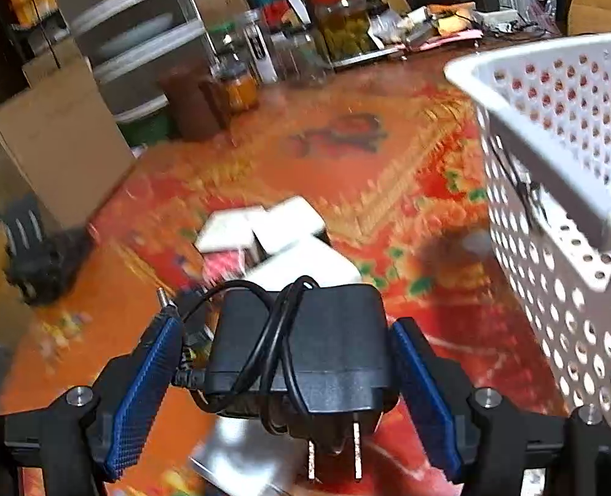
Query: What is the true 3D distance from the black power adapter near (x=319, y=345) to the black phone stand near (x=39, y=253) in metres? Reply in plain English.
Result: Straight line: 0.371 meters.
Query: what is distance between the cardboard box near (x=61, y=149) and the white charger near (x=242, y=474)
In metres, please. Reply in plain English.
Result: They're about 0.463 meters apart.
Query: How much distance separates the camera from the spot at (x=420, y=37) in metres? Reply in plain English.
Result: It's about 0.566 meters away.
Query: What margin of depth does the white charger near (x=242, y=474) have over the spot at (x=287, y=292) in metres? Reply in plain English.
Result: The gap is 0.024 meters.
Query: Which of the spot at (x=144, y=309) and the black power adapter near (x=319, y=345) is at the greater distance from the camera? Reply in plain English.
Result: It's the spot at (x=144, y=309).
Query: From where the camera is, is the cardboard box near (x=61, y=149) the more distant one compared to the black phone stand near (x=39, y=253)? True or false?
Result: true
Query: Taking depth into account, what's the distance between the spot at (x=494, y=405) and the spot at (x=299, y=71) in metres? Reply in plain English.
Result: Around 0.639 meters, point to point.
